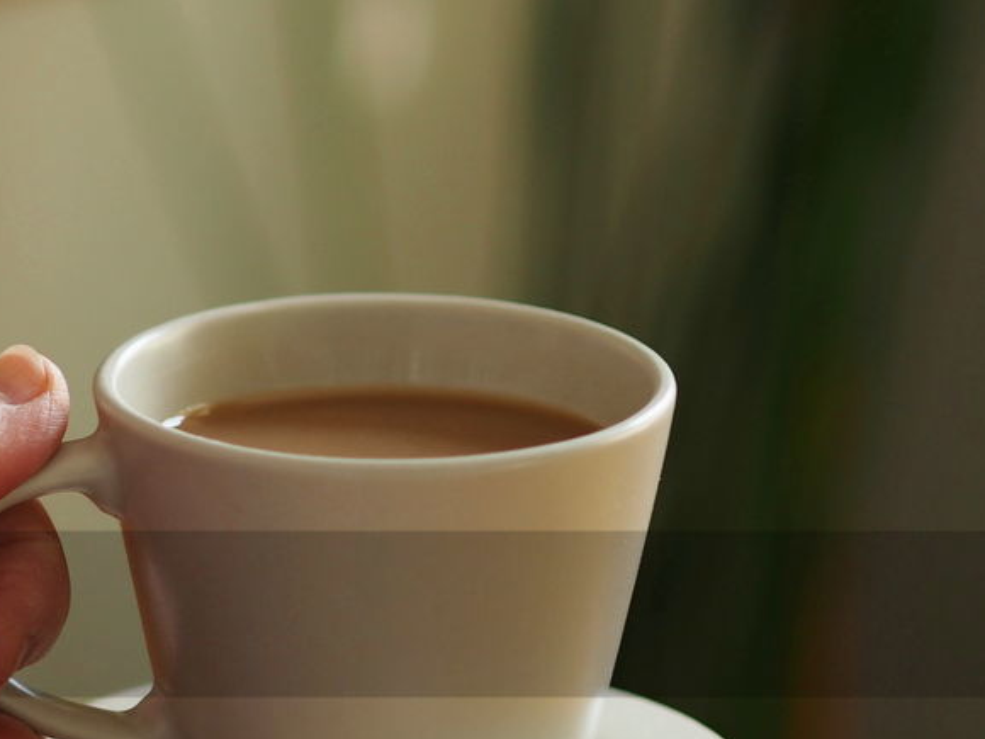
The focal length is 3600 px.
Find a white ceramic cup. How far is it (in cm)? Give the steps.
Position in the image: (367, 581)
Endpoints: (60, 738), (673, 398)
Size in the image = sqrt((673 - 60)^2 + (738 - 398)^2) = 701 px
True size: about 10.8 cm
Distance = focal length * true size / size in the image = 3600 * 10.8 / 701 = 55.5 cm
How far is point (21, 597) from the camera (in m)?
0.62
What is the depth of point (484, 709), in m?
0.55
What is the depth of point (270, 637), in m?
0.55
